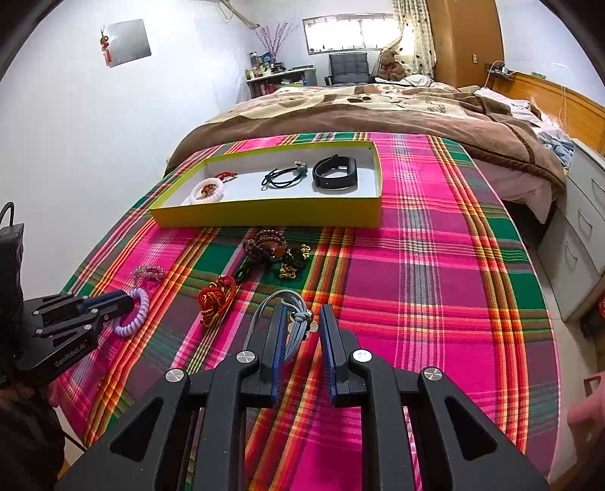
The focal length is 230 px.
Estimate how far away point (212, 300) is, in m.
0.16
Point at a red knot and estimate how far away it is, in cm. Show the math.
Position in the image: (217, 298)
Edge pixels: (201, 288), (228, 308)
Size in pixels = √((228 - 201)² + (308 - 288)²) = 34 px
True size ≈ 2.5 cm
Distance = focal length × true size / size in pixels = 230 × 2.5 / 34 = 16.9 cm
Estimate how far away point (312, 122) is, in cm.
73.0
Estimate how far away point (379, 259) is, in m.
0.18
